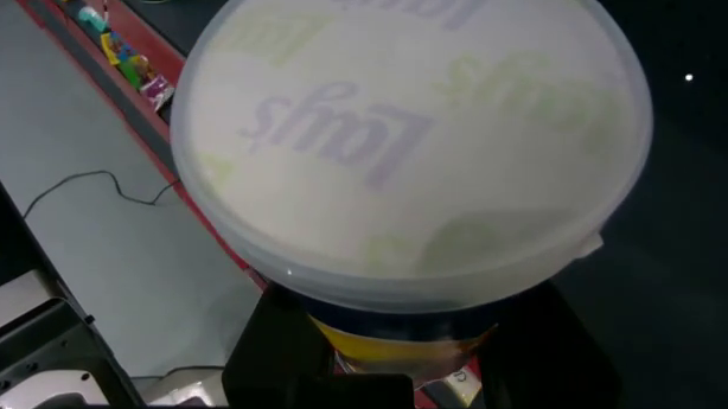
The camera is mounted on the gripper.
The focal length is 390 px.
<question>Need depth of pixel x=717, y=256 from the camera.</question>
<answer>I'd estimate 28.0 centimeters.</answer>
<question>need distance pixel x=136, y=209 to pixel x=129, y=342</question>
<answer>They're about 46.1 centimeters apart.</answer>
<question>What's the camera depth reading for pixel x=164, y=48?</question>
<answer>44.4 centimeters or so.</answer>
